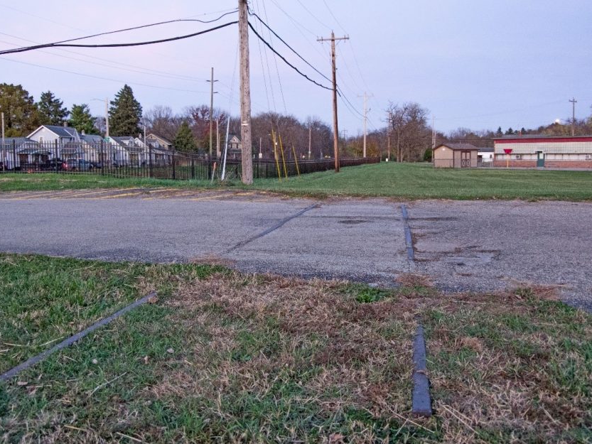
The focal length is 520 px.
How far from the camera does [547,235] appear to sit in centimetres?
766

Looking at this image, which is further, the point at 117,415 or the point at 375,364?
the point at 375,364

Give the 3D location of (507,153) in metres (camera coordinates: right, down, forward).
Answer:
(25.98, -8.46, 63.72)

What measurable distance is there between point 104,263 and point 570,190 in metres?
16.0

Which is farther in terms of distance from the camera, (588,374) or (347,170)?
(347,170)

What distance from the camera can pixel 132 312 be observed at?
4.02 meters

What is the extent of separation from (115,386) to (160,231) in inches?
221

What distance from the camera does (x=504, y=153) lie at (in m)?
66.5

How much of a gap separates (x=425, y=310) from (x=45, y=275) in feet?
12.0

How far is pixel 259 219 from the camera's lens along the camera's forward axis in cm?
1002

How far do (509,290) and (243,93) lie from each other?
15304 mm

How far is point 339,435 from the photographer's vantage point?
7.65ft

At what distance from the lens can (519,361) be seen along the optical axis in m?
3.00

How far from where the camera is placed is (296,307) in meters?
4.09

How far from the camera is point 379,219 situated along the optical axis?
10.00 meters

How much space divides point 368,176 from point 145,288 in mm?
27746

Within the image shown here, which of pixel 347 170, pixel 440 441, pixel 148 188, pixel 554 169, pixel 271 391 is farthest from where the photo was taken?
pixel 554 169

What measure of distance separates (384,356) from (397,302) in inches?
45.8

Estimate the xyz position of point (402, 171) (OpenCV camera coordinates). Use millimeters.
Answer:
(8892, -4209, 43214)

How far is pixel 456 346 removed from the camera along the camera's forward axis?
327 cm

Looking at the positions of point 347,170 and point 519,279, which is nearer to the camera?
point 519,279

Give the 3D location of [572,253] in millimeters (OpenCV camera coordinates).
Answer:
(3344, 387, 6294)

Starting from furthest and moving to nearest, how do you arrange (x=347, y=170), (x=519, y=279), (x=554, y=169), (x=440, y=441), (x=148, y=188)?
1. (x=554, y=169)
2. (x=347, y=170)
3. (x=148, y=188)
4. (x=519, y=279)
5. (x=440, y=441)
